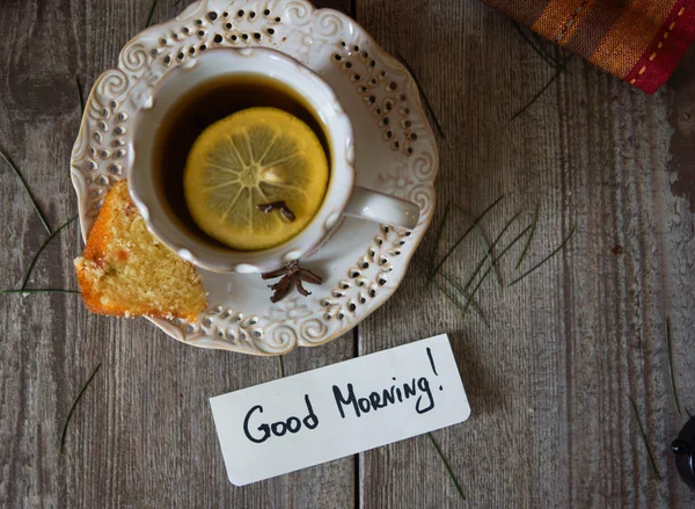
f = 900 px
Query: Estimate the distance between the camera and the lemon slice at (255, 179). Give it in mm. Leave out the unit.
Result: 384
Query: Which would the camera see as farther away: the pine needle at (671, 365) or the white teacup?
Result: pine needle
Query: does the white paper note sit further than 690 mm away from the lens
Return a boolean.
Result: false
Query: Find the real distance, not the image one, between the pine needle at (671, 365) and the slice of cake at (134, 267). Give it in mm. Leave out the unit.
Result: 260
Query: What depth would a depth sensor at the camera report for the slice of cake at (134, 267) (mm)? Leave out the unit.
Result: 401
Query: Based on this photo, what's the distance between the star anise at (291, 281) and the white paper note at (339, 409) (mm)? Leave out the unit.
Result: 69
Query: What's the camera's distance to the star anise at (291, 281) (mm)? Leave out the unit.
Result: 402
